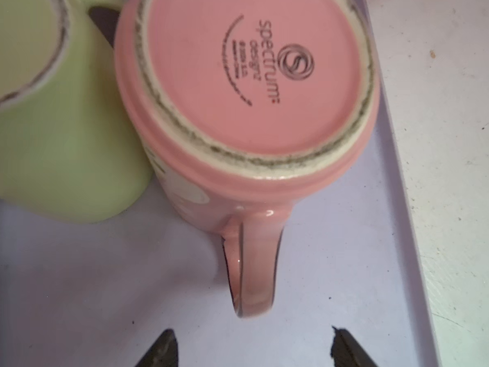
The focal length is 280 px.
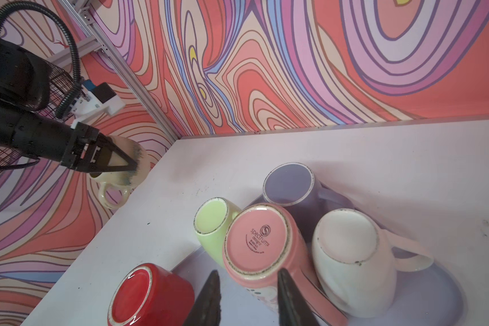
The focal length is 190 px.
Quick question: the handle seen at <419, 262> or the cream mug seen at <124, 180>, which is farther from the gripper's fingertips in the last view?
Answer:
The cream mug.
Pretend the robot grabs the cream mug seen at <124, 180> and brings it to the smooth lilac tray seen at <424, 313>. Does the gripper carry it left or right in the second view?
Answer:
Right.
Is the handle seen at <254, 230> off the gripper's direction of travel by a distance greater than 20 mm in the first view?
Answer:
Yes.
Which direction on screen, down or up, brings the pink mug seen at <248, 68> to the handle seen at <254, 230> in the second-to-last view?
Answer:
Down.
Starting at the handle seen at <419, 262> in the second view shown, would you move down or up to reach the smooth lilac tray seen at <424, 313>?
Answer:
Down.
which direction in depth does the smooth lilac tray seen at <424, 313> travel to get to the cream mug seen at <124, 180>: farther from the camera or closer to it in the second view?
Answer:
Farther.
